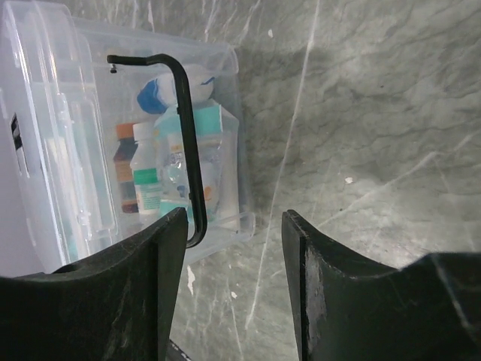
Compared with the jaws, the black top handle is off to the left.
